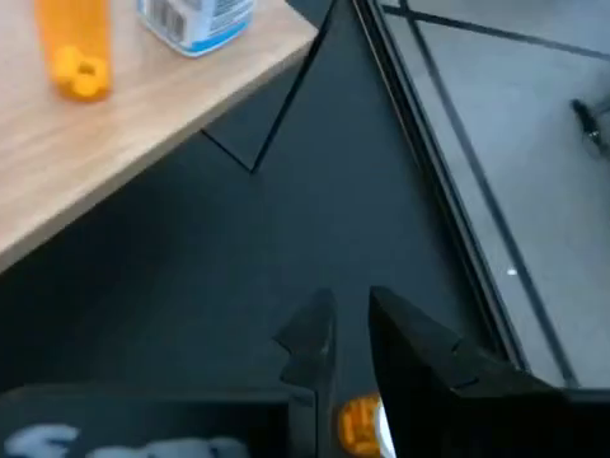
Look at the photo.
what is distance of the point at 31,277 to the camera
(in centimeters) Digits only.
25.9
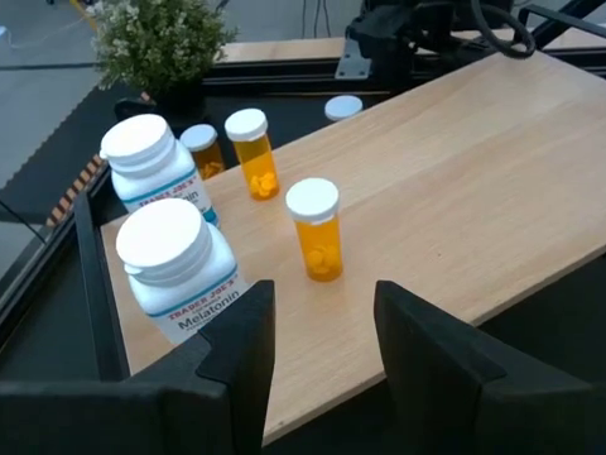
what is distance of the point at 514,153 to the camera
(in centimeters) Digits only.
29.4
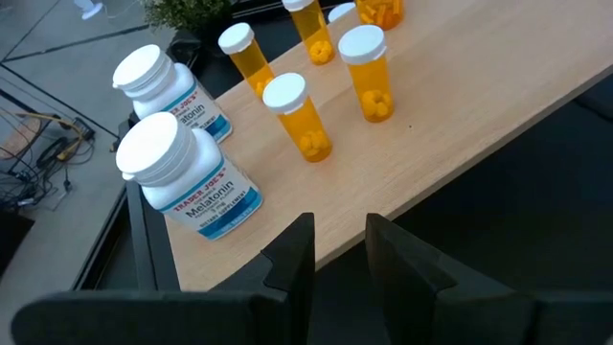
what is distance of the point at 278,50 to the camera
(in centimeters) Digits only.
55.7
